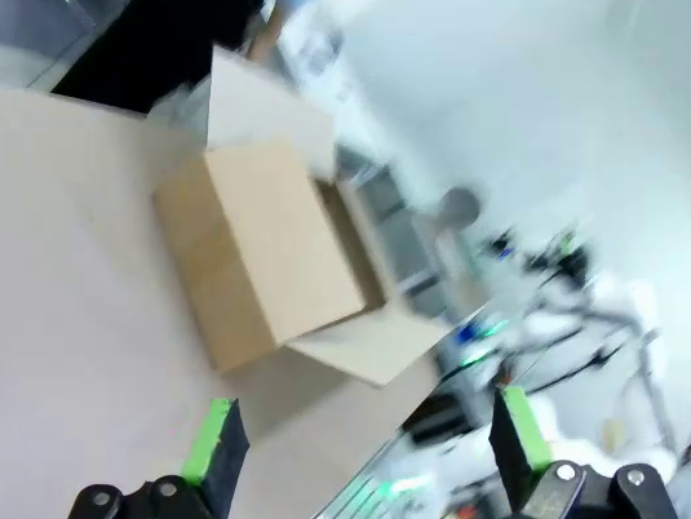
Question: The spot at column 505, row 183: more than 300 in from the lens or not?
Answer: no

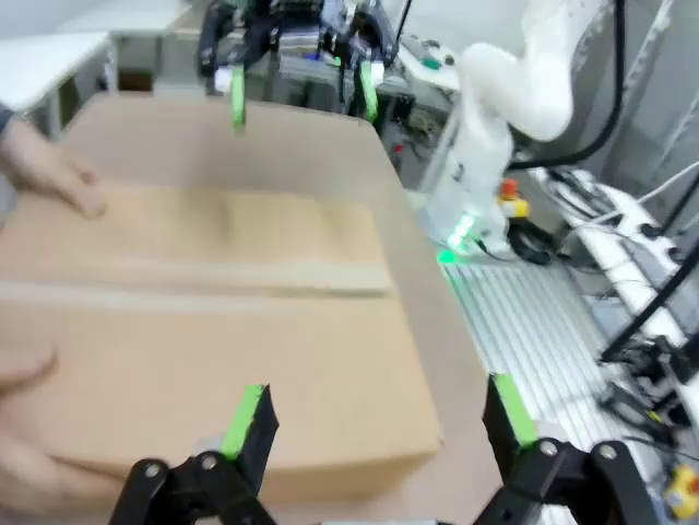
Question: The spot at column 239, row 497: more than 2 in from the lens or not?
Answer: yes

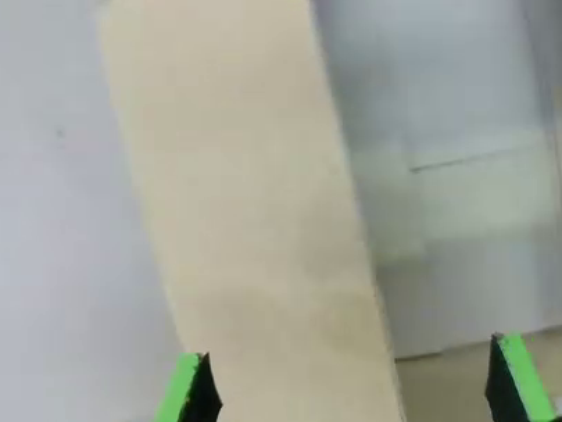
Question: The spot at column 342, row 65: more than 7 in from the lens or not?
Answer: yes

